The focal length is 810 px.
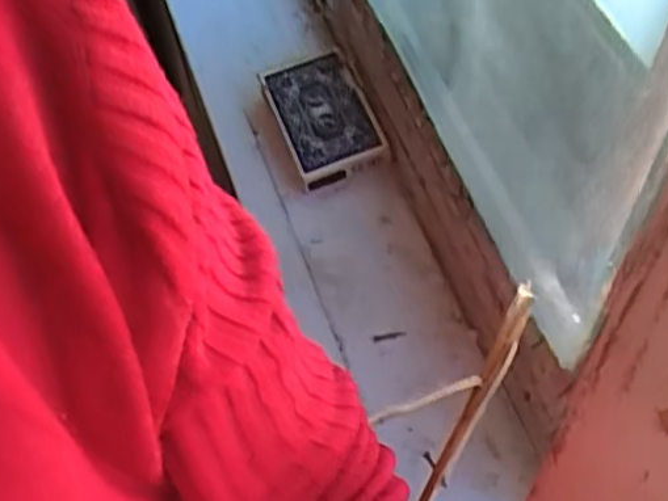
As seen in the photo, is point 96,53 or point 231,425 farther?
point 231,425

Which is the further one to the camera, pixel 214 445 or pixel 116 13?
pixel 214 445

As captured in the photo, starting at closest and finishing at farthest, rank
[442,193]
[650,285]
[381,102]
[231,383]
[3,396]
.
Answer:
[650,285], [3,396], [231,383], [442,193], [381,102]

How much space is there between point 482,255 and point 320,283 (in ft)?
0.36

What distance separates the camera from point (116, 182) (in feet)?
0.65

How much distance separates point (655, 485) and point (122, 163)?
0.485 feet

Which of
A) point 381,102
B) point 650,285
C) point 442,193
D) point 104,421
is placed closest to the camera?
point 650,285

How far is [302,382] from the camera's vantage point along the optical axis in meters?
0.29

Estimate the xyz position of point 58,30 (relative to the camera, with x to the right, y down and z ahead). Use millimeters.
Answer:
(-64, -51, 188)

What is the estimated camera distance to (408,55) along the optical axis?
18.55 inches

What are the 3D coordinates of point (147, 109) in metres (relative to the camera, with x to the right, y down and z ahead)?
(-0.046, -0.035, 0.200)

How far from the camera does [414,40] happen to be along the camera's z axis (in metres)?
0.46

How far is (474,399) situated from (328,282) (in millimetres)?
138

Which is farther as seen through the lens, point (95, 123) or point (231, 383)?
point (231, 383)

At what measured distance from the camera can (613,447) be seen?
8.02 inches

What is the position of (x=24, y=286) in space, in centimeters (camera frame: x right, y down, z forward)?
(-7.3, 0.9, 19.3)

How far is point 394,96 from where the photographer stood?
47.1cm

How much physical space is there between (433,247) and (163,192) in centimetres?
29.4

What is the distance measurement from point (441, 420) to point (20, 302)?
27.7cm

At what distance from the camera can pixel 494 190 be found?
41.5 centimetres

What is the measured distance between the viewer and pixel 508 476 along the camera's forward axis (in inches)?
16.47

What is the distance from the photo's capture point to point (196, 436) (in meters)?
0.24

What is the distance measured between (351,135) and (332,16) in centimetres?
8.8
